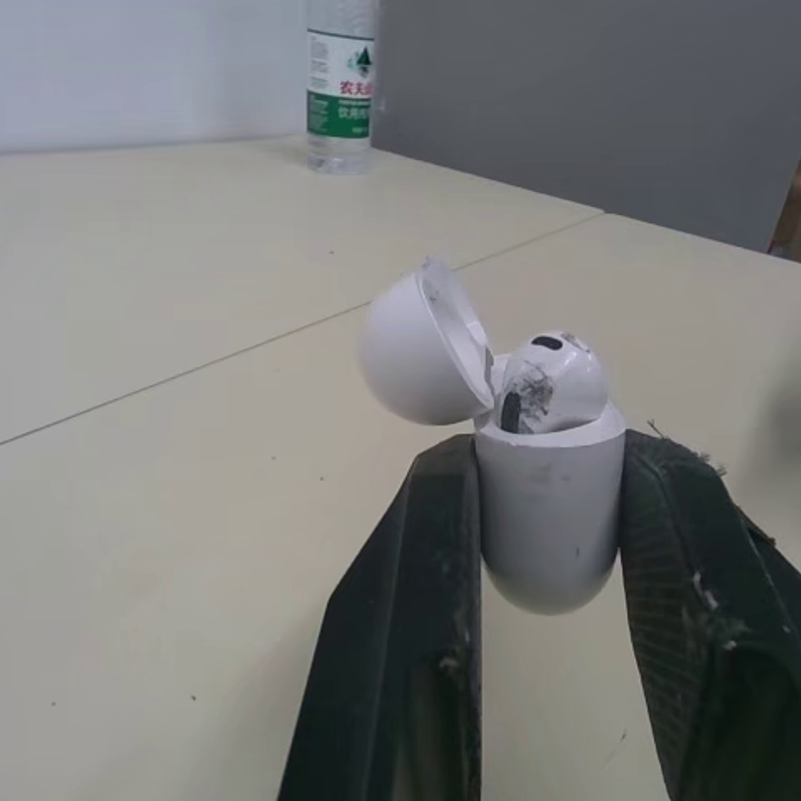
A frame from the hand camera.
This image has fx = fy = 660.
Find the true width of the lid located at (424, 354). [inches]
0.6 in.
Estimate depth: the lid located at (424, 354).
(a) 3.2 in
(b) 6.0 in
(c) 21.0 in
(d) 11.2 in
(a)
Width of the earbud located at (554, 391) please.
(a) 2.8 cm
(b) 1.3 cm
(b)
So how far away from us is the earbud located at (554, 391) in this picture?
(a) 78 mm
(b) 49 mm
(a)
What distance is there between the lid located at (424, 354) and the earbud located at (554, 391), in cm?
1.6 cm.
